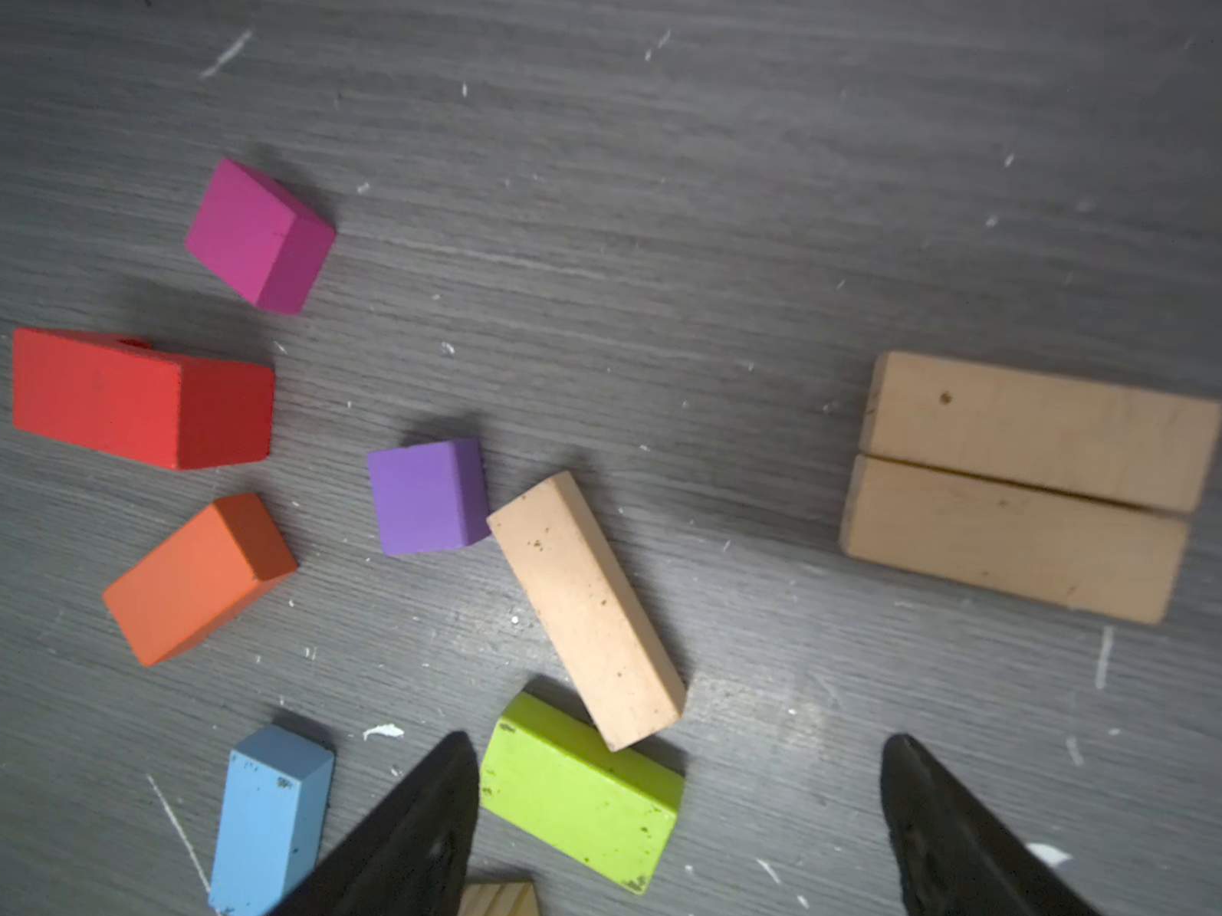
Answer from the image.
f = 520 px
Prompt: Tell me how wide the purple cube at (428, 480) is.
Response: 3.1 centimetres

